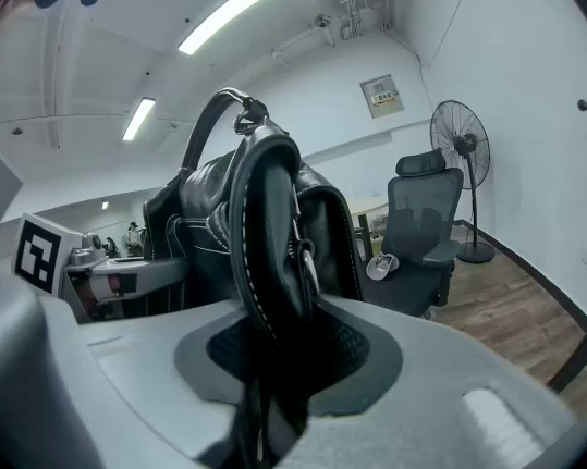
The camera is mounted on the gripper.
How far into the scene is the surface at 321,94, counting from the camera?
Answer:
179.8 centimeters or so.
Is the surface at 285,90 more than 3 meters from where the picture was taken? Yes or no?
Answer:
no
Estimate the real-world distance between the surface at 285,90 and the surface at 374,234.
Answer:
Estimated: 249.7 centimeters.
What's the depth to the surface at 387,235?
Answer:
The camera is 102.8 centimeters from the surface at 387,235.
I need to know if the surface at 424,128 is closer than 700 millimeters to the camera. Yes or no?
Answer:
no
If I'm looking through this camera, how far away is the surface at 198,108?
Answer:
I'd say 225.1 centimeters.
